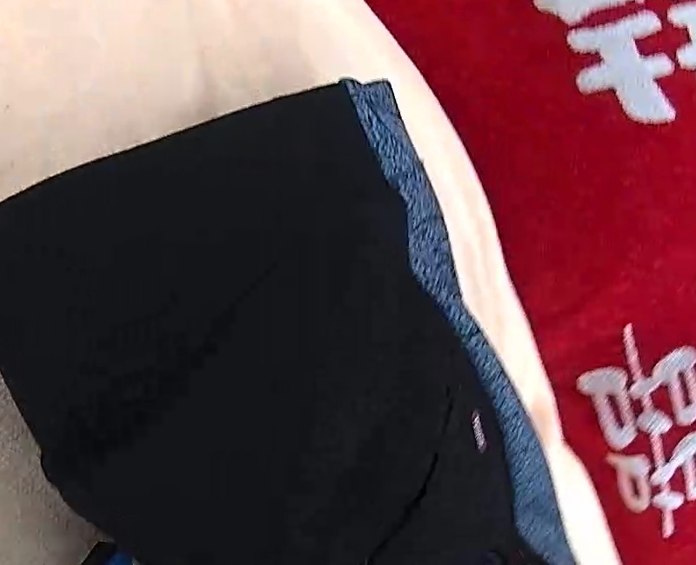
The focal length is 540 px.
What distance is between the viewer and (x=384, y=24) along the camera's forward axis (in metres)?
0.293

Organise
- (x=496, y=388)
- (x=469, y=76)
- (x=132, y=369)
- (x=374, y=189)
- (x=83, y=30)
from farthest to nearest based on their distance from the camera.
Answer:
1. (x=469, y=76)
2. (x=496, y=388)
3. (x=374, y=189)
4. (x=83, y=30)
5. (x=132, y=369)

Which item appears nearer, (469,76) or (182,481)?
(182,481)

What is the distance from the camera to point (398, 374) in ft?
0.581

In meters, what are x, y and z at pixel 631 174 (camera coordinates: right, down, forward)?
(0.168, -0.073, 0.288)

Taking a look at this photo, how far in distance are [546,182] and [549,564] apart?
0.748 ft

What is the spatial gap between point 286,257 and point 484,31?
208 mm

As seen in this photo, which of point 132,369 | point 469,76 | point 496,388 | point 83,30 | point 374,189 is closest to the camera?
point 132,369

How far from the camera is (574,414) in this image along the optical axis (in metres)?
0.372

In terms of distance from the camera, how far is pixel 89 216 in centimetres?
11.2

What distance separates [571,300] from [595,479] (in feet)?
0.517

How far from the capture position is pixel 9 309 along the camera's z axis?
0.098 metres

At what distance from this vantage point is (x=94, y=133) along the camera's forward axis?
0.443 feet

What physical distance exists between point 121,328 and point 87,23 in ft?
0.334

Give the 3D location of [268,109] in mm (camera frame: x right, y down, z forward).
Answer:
(-23, -53, 157)

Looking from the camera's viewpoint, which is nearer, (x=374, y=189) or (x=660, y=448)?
(x=374, y=189)

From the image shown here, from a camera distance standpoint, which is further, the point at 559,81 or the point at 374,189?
the point at 559,81

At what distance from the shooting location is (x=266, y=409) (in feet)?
0.445

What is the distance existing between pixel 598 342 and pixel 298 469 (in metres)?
0.281

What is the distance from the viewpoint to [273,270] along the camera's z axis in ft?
0.479

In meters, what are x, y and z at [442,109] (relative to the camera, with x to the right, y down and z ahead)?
(0.057, -0.105, 0.309)

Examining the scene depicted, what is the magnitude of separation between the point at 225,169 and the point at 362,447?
0.092 metres

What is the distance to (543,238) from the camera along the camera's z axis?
0.326 meters
